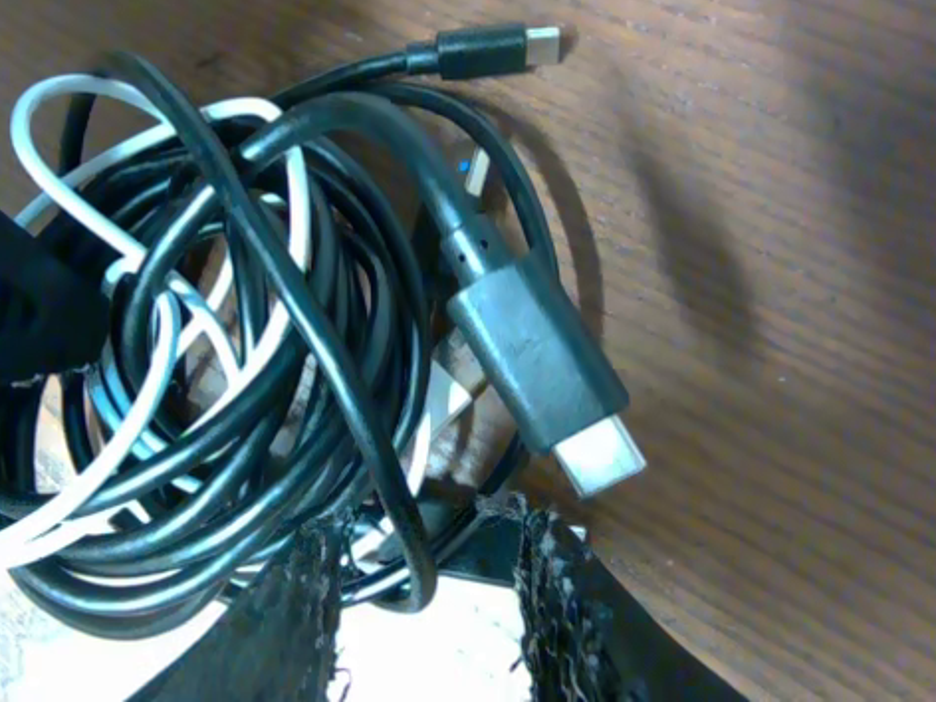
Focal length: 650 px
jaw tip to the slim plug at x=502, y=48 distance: 104 mm.
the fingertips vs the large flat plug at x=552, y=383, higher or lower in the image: Lower.
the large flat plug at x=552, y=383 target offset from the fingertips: Right 22 mm; up 22 mm; forward 21 mm.
